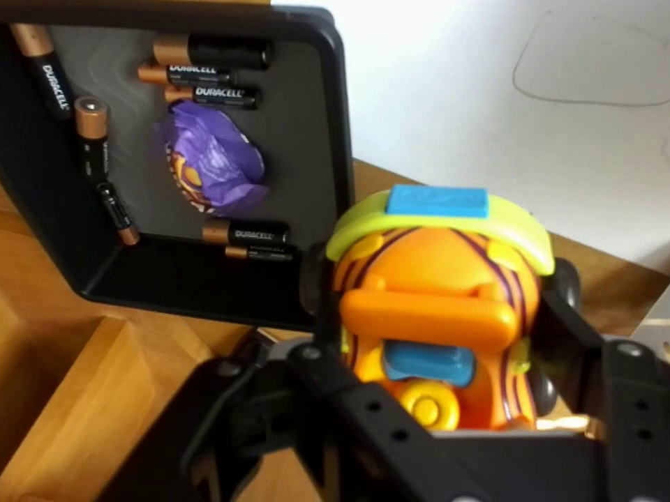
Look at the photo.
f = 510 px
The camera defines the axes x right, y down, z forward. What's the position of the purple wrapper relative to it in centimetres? (-6.2, -4.4, 24.2)
